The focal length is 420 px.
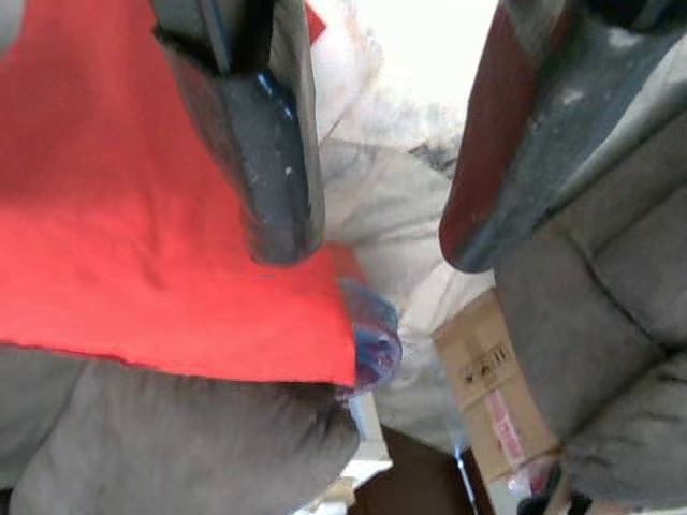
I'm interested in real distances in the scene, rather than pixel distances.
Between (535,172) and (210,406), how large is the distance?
353 millimetres

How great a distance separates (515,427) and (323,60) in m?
0.874

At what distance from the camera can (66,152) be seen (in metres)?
0.282

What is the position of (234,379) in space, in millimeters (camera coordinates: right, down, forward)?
(-96, 100, 367)

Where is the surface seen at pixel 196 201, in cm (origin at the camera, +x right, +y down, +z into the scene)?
(-11.5, -4.8, 32.8)

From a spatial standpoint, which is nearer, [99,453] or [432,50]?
[99,453]

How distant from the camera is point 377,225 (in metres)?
0.939

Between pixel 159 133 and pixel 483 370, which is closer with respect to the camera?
pixel 159 133

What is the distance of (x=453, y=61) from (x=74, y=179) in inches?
24.71

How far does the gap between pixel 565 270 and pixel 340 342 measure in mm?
618

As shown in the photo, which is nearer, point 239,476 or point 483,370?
point 239,476

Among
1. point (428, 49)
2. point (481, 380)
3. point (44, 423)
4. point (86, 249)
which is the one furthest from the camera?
point (481, 380)

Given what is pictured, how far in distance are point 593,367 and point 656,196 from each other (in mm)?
330

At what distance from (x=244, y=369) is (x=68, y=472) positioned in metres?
0.244

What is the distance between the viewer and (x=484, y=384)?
3.518 ft

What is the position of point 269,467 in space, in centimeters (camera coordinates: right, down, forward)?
(-6.7, 18.0, 37.5)

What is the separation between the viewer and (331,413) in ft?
1.381

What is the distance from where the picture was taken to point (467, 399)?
3.614 ft

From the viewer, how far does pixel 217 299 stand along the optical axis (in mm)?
317

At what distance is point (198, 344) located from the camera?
1.048ft

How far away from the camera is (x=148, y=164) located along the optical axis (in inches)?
12.28

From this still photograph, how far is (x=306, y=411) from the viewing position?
1.318ft

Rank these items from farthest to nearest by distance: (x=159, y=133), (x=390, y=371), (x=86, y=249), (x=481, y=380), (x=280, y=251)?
(x=481, y=380)
(x=390, y=371)
(x=159, y=133)
(x=86, y=249)
(x=280, y=251)
